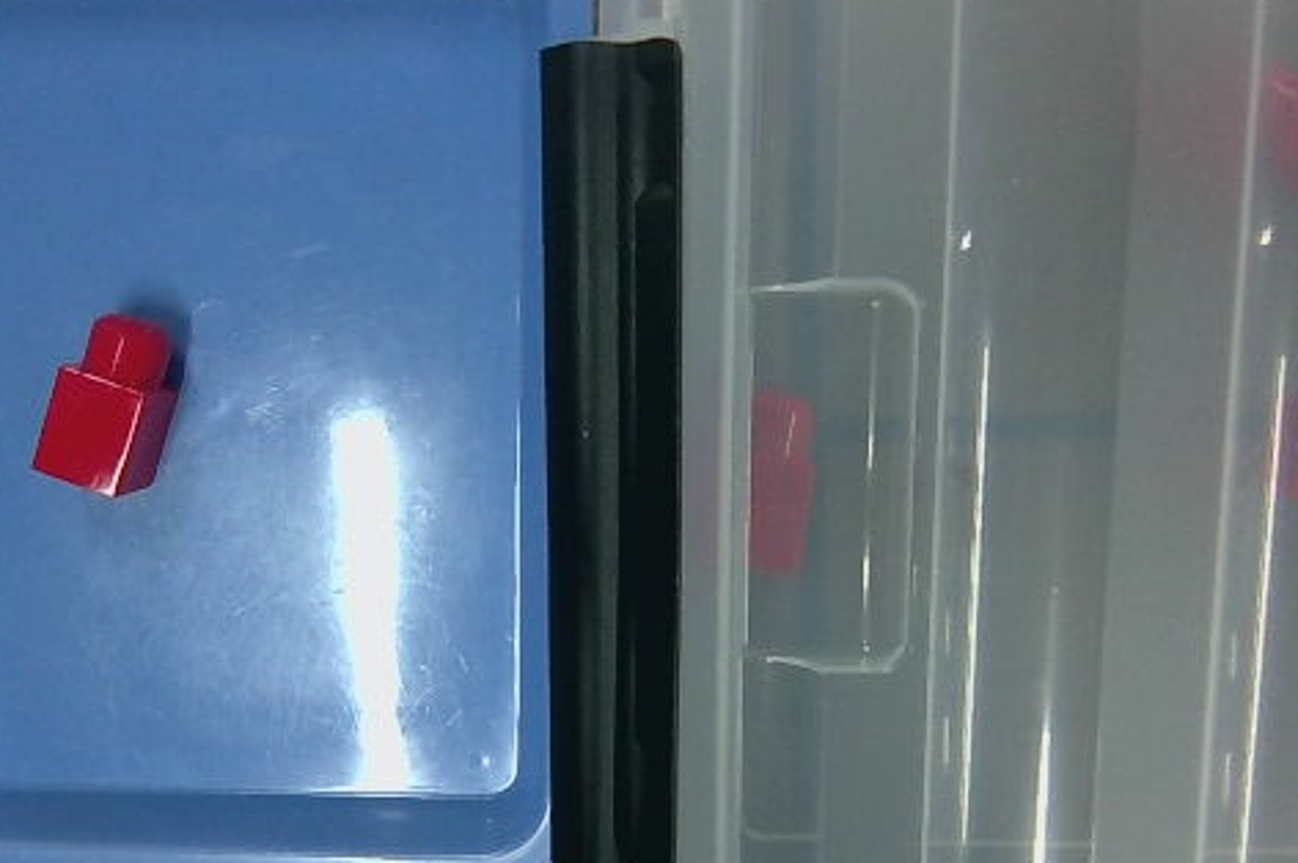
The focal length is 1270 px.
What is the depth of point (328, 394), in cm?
44.6
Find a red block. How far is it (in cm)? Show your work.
Pixel: (108, 410)
Endpoints: (88, 487), (135, 320)
Size in the image = √((135 - 88)² + (487 - 320)²) = 173 px
Physical size ≈ 5.8 cm
Depth = focal length × physical size / size in the image = 1270 × 5.8 / 173 = 42.6 cm
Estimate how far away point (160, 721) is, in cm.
46.6
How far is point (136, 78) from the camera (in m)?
0.433
